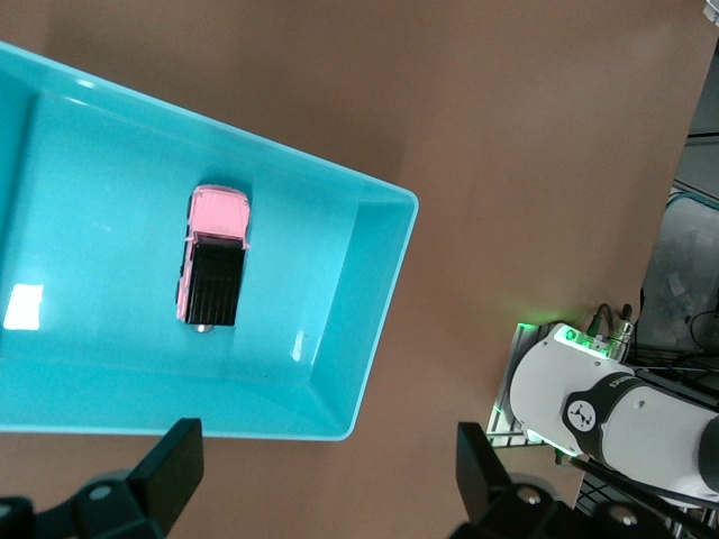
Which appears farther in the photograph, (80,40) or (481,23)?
(481,23)

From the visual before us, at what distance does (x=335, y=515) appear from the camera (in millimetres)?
551

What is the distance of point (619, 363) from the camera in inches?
22.05

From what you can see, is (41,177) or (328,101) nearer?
(41,177)

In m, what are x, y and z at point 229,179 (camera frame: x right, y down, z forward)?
(-0.127, -0.088, 0.415)

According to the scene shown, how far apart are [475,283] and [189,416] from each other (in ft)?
1.237

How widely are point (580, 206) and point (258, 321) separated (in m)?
0.487

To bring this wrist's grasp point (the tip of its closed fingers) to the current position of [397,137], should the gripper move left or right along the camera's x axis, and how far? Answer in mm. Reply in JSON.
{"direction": "right", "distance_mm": 50}

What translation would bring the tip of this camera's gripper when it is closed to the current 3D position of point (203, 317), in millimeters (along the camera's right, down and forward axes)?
(-131, -19, 224)

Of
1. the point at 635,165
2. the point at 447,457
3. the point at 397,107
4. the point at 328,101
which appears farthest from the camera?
the point at 635,165

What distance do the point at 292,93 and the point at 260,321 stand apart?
9.21 inches

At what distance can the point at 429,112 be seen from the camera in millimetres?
496

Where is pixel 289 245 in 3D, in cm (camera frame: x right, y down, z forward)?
(-7.6, -2.7, 45.5)

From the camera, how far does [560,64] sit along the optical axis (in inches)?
22.26

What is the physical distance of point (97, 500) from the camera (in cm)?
10.2

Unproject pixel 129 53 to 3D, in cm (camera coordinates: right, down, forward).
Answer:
(-19.6, -18.4, 36.2)

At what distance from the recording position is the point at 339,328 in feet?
1.528

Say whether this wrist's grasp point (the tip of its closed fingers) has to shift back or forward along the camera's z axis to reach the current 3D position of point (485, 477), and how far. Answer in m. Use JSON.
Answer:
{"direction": "back", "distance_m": 0.050}

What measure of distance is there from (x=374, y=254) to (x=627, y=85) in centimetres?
49.3

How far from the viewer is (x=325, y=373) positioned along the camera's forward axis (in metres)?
0.473

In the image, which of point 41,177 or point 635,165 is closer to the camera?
point 41,177

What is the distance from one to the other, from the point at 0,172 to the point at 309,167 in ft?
0.748

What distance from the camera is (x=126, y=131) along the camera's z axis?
367mm

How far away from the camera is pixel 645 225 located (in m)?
0.710

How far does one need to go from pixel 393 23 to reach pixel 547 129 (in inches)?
10.11

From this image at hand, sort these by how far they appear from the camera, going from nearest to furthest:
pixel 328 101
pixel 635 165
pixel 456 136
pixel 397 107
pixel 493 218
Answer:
pixel 328 101, pixel 397 107, pixel 456 136, pixel 493 218, pixel 635 165

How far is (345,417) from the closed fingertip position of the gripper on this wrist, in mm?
273
